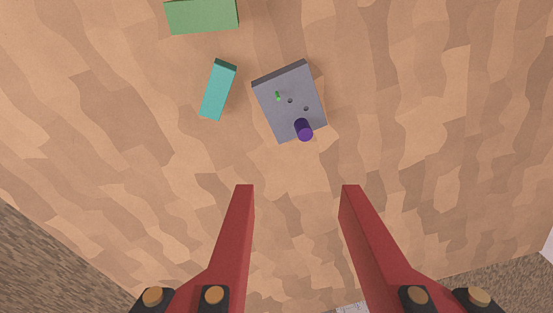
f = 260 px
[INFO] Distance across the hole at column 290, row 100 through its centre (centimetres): 0.6
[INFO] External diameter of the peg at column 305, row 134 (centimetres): 1.9
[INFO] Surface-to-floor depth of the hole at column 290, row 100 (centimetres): 0.5
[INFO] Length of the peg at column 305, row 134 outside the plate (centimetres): 2.8
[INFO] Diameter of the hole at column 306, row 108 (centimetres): 0.7
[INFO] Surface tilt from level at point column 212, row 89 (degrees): 0
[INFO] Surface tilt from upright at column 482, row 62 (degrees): 90
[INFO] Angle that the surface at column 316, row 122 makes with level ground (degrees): 0
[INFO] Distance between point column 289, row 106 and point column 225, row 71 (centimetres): 8.5
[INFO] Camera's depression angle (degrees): 56
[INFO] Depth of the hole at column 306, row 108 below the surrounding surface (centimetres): 0.5
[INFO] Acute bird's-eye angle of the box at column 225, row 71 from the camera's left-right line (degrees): 66
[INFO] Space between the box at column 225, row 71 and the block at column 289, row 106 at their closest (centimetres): 2.2
